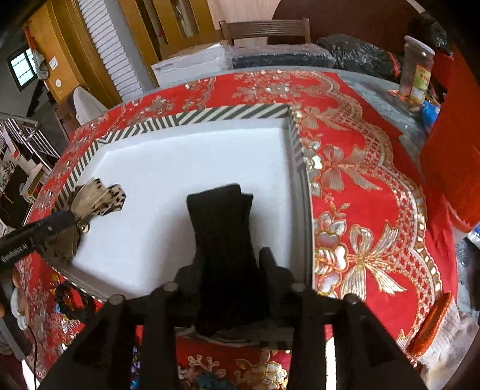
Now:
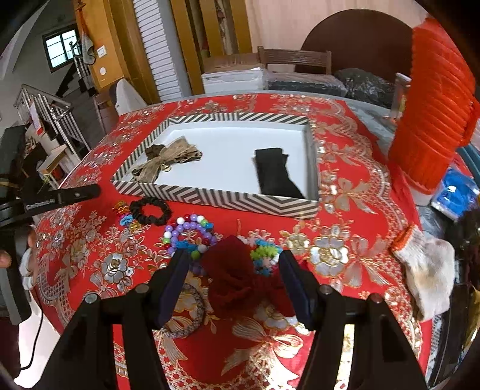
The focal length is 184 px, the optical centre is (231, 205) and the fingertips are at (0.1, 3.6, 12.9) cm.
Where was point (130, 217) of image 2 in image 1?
[59, 307]
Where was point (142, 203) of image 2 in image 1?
[68, 286]
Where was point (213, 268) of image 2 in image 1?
out of view
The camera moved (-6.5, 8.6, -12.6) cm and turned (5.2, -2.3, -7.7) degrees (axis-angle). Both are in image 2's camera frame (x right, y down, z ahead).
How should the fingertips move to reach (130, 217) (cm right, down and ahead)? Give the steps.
Match in image 1: (59, 307)
Lens distortion: too large to triangulate
Depth by eye: about 25.5 cm
Right of the camera: about -15.7 cm
Down from the camera: about 1.8 cm
From the fingertips = (right, down, depth) - fingertips = (-15.7, 1.8, 25.5) - (0.1, 3.6, 12.9) = (-15.8, -1.8, 12.6) cm
Between the fingers? no
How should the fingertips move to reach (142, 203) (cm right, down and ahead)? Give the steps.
Match in image 1: (68, 286)
Lens distortion: too large to triangulate
Depth by eye: about 26.5 cm
Right of the camera: about -13.9 cm
Down from the camera: about -0.3 cm
From the fingertips = (right, down, depth) - fingertips = (-13.9, -0.3, 26.5) - (0.1, 3.6, 12.9) = (-14.0, -3.9, 13.6) cm
Between the fingers? no
